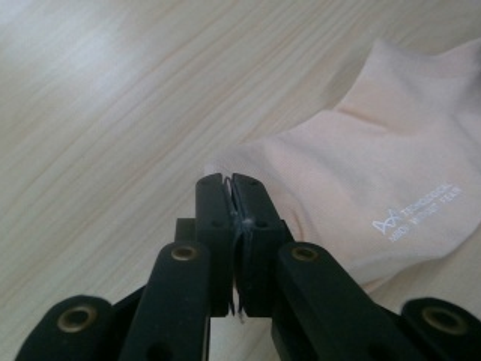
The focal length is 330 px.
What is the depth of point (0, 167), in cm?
19.4
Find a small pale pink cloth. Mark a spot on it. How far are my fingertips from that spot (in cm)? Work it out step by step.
Where the fingertips would meet: pixel (225, 199), depth ≈ 11.2 cm
Small pale pink cloth: pixel (387, 176), depth ≈ 14.5 cm
Ahead = object depth - fingertip depth = 14.5 - 11.2 = 3.3 cm
Right of the fingertips ≈ 7.6 cm
Down from the fingertips ≈ -0.8 cm
Distance = √(ahead² + right² + down²) = √(3.3² + 7.6² + (-0.8)²) = 8.3 cm
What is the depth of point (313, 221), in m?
0.140
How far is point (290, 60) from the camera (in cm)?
19.9
